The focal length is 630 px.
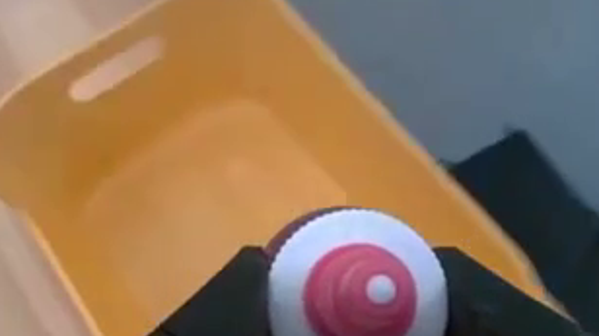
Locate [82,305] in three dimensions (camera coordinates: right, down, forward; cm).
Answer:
(-8.5, 5.4, 24.4)

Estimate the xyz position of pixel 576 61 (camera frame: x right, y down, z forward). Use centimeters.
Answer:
(58.5, -22.6, 135.6)

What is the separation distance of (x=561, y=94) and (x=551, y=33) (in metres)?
0.15

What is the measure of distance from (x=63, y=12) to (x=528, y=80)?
3.775 feet

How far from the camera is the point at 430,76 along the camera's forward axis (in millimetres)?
1354

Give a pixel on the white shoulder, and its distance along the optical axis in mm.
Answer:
(304, 255), 93 mm

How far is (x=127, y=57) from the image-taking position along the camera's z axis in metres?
0.29

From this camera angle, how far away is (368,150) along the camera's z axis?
0.26 meters

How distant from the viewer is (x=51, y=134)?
0.932 feet

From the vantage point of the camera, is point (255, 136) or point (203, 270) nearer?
point (203, 270)

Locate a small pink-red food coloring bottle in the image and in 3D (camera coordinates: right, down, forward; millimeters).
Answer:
[356,307], at (8, 19, 86)

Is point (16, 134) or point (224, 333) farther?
point (16, 134)

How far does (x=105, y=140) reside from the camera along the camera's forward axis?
0.31 m

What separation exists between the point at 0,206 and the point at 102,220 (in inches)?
2.25

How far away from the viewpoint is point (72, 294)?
0.25m

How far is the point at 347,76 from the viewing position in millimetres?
248

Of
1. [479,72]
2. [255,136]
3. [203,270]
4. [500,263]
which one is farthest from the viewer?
[479,72]

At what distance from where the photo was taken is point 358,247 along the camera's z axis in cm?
9.0

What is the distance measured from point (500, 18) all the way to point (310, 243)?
1.43 metres
